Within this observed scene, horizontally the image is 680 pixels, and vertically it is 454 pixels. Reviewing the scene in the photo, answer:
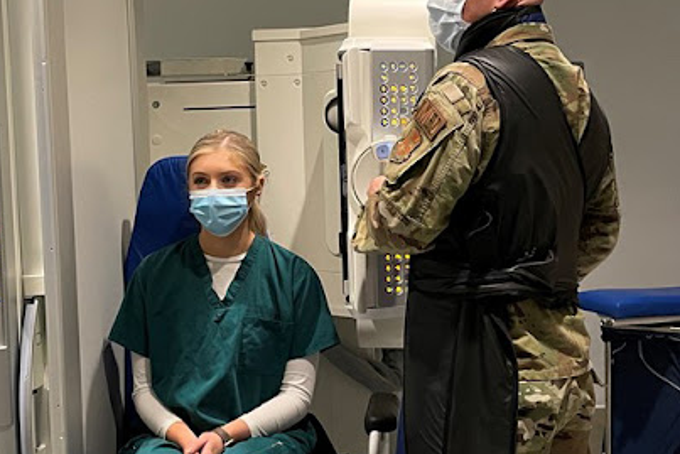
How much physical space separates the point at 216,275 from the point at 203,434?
382mm

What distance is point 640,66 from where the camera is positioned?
361 centimetres

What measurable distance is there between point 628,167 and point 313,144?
1.32m

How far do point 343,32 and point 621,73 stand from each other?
1.27m

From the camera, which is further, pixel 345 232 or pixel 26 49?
pixel 345 232

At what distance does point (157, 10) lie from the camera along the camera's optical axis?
3.68 meters

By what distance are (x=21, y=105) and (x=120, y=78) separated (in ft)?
1.59

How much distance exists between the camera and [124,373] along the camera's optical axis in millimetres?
2477

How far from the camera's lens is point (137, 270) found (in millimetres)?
2334

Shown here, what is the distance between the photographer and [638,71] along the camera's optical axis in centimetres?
361

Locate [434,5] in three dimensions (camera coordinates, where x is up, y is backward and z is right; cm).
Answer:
(44, -199, 19)

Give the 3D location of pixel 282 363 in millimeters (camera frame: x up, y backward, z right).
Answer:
(-317, -2306, -133)

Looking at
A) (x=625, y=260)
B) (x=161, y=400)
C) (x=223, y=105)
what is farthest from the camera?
(x=625, y=260)

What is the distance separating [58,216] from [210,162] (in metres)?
0.40

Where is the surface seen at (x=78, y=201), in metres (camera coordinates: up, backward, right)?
(0.06, -2.20, -0.58)

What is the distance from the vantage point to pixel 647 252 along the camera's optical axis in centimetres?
365

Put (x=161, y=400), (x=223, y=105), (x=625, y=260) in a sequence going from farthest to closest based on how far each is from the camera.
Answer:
1. (x=625, y=260)
2. (x=223, y=105)
3. (x=161, y=400)

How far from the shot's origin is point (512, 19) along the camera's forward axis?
1.91 metres

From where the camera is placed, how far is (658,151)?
362 centimetres

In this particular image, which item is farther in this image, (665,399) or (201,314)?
(665,399)

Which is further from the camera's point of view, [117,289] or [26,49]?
[117,289]

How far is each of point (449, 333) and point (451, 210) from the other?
0.24 metres

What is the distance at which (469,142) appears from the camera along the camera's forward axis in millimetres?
1769
